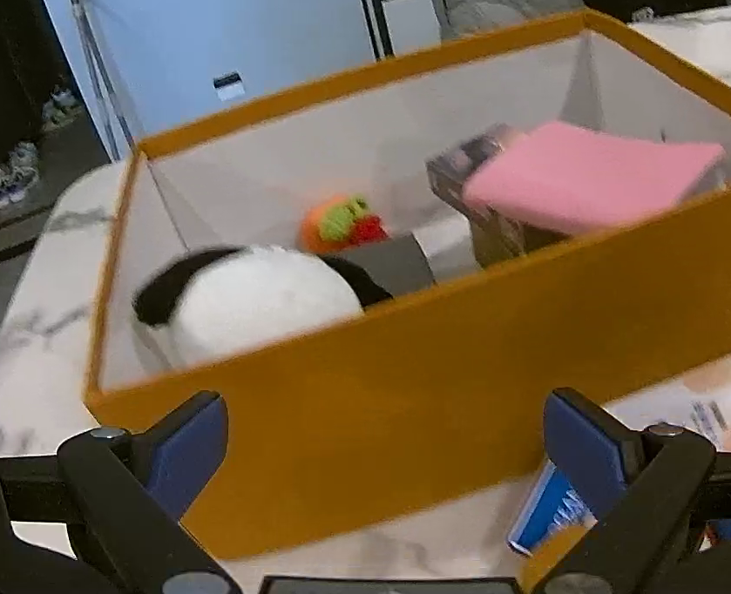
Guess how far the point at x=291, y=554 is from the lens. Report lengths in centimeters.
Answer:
~24.9 cm
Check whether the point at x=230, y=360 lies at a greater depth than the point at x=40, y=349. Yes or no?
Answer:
No
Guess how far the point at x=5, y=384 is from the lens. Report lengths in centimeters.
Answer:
~37.4 cm
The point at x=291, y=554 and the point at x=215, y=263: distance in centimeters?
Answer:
~12.1 cm
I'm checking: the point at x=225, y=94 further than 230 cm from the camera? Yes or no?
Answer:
No
